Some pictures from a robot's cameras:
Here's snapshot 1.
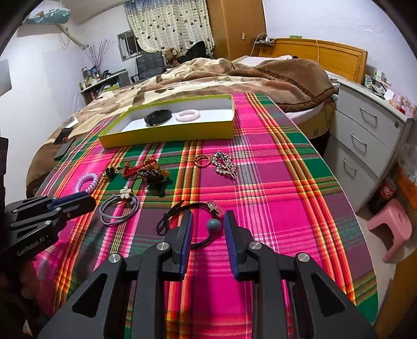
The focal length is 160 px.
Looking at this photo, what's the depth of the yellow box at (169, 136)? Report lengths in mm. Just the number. 264
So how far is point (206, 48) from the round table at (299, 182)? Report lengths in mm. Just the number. 2757
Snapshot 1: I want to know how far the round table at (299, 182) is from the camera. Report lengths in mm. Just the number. 172
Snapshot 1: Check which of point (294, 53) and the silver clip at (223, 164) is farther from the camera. point (294, 53)
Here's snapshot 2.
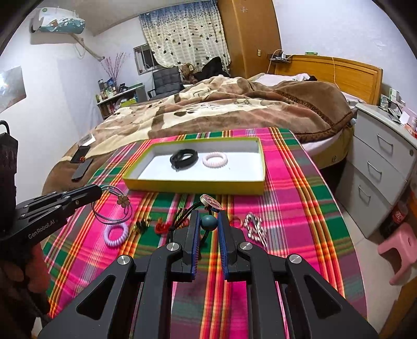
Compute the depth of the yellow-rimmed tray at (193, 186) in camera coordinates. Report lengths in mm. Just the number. 275
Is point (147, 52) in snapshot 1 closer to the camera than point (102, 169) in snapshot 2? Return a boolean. False
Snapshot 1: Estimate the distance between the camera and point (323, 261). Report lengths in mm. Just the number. 100
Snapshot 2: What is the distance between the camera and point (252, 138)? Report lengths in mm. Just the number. 354
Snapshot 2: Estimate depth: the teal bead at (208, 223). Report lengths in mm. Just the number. 117
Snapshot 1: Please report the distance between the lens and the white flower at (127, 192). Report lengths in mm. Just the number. 175
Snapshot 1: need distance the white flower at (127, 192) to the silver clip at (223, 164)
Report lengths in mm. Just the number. 128
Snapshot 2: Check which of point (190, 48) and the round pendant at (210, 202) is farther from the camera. point (190, 48)
